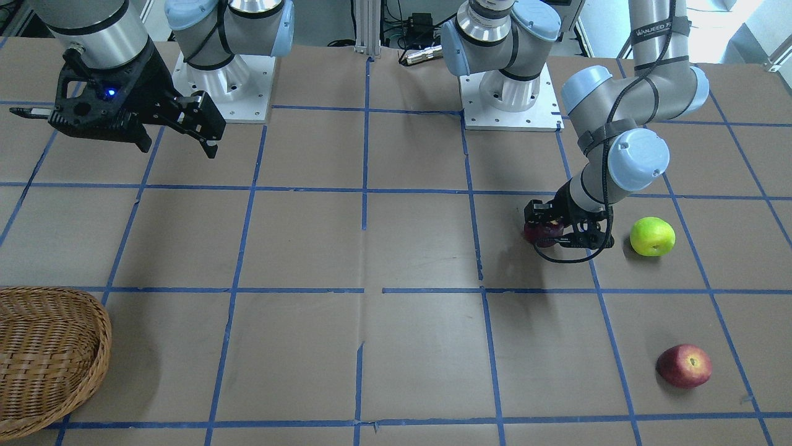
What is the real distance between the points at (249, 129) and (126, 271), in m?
0.41
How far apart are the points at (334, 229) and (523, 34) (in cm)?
58.3
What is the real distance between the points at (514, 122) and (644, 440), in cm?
72.3
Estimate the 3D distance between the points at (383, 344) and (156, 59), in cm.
57.3
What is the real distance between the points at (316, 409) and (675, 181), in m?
0.95
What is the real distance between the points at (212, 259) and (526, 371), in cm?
64.7
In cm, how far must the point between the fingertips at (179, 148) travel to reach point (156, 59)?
15.4
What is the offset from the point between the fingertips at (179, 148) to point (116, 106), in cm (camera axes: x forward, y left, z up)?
-17.4, -2.7, 0.9
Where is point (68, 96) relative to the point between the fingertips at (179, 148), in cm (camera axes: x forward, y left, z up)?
-17.4, 1.8, 1.8
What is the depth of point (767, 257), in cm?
93.4
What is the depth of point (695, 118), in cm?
113.6
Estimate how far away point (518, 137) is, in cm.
107.6
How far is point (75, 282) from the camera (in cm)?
83.2
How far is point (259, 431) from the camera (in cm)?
71.8
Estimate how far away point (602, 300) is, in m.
0.86
